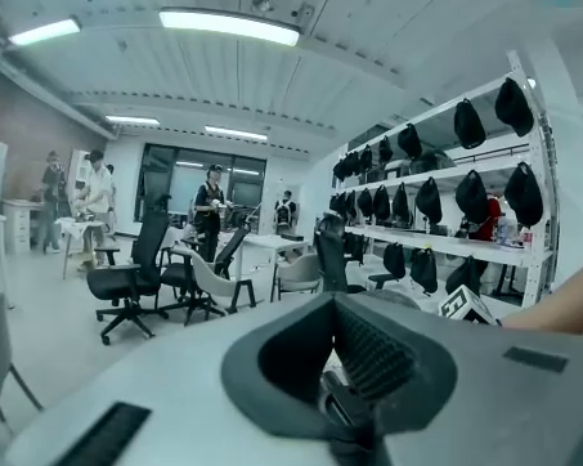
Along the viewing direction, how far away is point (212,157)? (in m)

~4.62 m

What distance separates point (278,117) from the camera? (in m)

~3.27 m

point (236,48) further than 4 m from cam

No

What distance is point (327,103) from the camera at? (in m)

~2.60 m

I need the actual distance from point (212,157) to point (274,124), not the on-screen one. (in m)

~2.13 m

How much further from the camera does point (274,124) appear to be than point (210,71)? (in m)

~1.21 m

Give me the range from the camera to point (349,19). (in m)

~1.05 m

